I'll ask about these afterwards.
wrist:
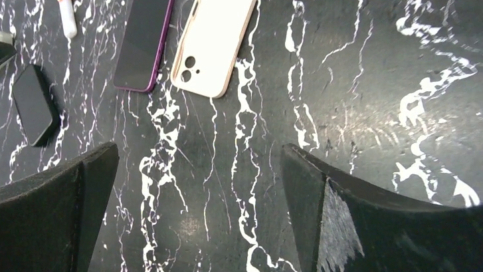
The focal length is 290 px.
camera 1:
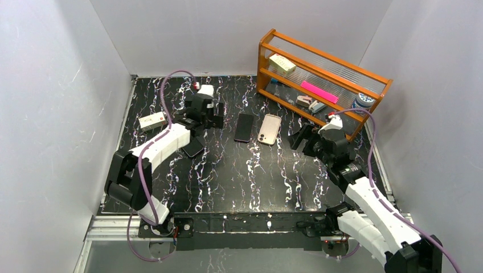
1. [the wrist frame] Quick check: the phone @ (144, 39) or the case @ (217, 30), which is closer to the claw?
case
